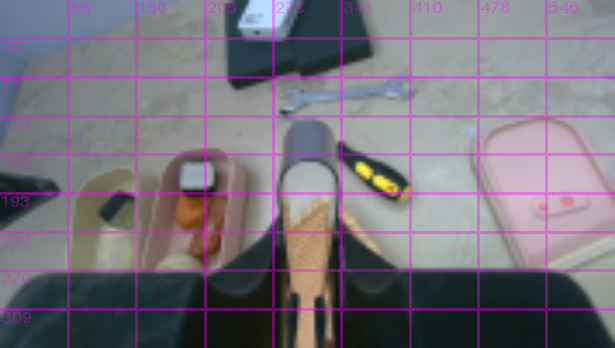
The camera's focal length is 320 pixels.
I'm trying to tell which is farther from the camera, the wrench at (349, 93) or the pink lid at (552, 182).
The wrench
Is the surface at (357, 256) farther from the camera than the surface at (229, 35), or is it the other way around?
The surface at (229, 35)
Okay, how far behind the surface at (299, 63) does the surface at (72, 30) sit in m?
0.20 metres
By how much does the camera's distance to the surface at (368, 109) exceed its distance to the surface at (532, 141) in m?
0.07 metres
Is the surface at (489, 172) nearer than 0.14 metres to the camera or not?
No
